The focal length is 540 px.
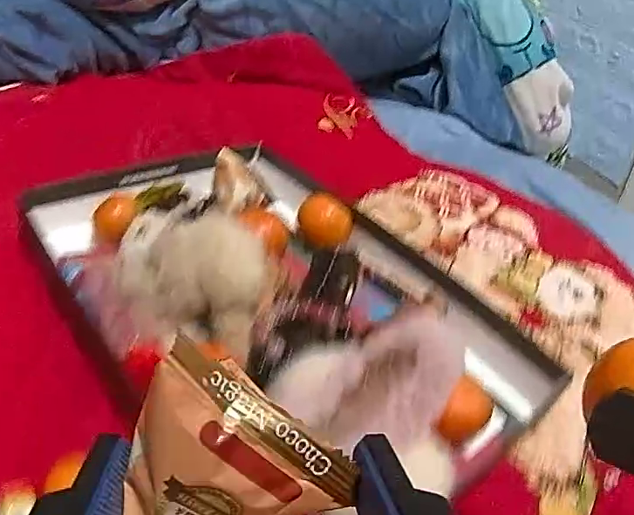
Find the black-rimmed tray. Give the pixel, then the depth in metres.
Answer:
[99,183], 0.367 metres

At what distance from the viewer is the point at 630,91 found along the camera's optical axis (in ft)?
2.512

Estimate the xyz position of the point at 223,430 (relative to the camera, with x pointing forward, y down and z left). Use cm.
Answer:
(9.7, 3.3, 1.7)

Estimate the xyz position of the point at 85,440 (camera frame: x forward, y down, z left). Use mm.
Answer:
(228, 87, 110)

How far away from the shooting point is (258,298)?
0.905ft

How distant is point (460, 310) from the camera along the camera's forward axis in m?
0.340

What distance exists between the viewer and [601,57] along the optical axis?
79.0 cm

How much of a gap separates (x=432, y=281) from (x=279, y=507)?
269mm

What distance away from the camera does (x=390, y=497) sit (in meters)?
0.093

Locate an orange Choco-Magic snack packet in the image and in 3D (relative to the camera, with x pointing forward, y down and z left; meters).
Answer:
(239,457), at (0.097, 0.039, 0.014)

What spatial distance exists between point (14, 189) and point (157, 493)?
38.1cm

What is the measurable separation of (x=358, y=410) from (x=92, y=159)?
0.363m

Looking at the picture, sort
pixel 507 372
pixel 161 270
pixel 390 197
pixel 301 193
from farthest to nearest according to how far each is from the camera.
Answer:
pixel 390 197, pixel 301 193, pixel 507 372, pixel 161 270

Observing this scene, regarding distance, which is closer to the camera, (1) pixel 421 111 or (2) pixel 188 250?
(2) pixel 188 250

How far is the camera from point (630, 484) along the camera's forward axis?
10.72 inches

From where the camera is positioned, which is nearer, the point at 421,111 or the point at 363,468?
the point at 363,468

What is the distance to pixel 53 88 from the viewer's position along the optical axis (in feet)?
1.795

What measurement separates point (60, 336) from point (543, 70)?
70.2cm

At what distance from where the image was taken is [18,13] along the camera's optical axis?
532mm
